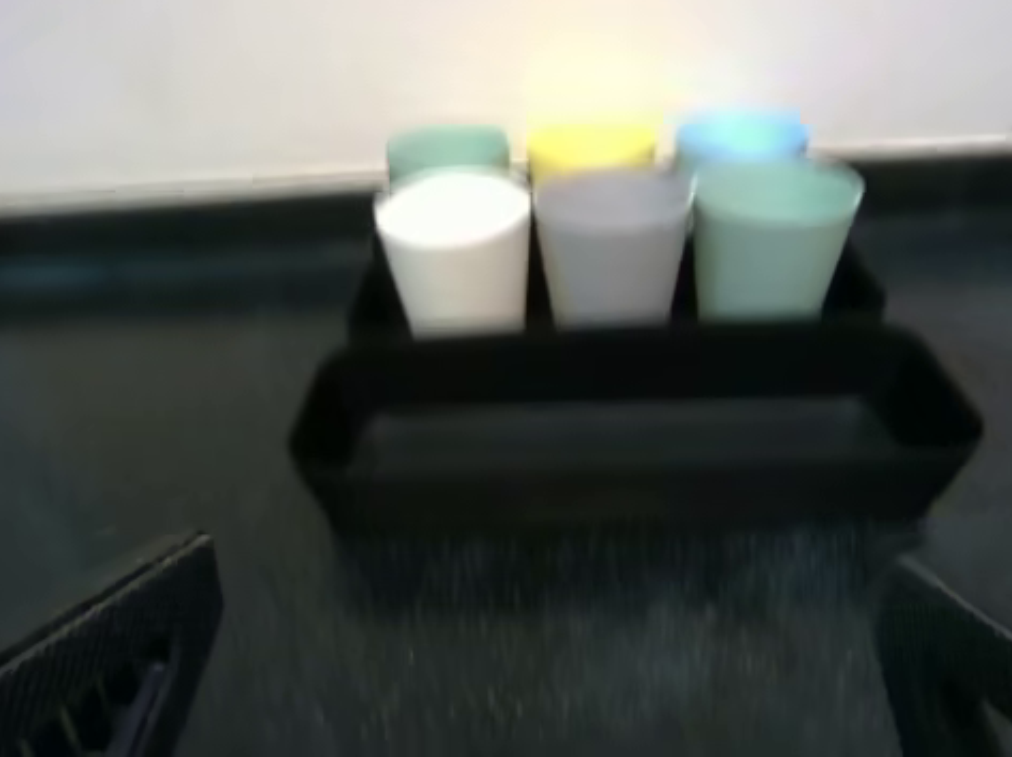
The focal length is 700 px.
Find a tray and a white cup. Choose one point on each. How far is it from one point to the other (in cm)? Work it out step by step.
Tray: pixel (752, 424), depth: about 32.3 cm
White cup: pixel (452, 214), depth: about 35.4 cm
Difference in the image plane: about 17.7 cm
Depth difference = 35.4 - 32.3 = 3.1 cm
Total distance = sqrt(difference in the image plane^2 + depth difference^2) = sqrt(17.7^2 + 3.1^2) = 18.0 cm
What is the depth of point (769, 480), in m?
0.258
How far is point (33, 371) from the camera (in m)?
0.415
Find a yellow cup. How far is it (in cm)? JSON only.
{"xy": [608, 137], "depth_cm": 44.7}
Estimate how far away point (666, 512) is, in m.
0.273
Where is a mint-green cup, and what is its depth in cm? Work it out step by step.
Location: (779, 266)
Edge pixels: (696, 240), (844, 240)
Size in the image = 844 - 696 = 148 px
Physical size: about 6.5 cm
Depth = focal length * physical size / size in the image = 700 * 6.5 / 148 = 30.7 cm
